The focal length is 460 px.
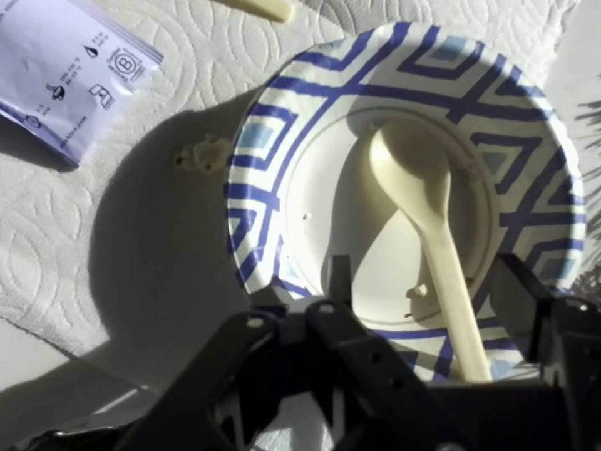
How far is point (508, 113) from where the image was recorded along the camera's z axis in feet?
0.621

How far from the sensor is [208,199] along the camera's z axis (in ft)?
0.670

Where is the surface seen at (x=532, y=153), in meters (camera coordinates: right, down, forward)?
(0.099, -0.031, 0.189)

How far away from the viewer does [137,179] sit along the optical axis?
0.202m

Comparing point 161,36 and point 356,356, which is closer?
point 356,356

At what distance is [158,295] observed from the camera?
19.9 cm

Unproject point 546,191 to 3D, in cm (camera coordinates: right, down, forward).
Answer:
(10.5, -1.5, 18.7)

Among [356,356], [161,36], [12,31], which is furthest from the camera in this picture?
[161,36]

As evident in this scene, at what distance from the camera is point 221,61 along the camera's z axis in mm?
209

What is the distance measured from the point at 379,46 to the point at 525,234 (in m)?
0.102

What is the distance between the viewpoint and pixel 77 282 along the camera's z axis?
0.196 meters

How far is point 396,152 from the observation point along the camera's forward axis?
0.209m

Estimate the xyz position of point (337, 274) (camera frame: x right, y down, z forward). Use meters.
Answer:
(0.012, 0.016, 0.148)

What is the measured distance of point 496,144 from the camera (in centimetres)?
19.8

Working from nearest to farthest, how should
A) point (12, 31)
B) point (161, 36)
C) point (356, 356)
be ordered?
1. point (356, 356)
2. point (12, 31)
3. point (161, 36)

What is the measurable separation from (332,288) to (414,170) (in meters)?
0.094

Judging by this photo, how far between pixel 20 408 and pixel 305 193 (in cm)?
14.2

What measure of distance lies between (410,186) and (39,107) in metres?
0.157

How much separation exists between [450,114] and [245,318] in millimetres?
138

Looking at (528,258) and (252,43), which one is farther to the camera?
(252,43)

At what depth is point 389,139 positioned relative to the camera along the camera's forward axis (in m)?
0.209

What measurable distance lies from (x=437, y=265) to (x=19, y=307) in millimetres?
172
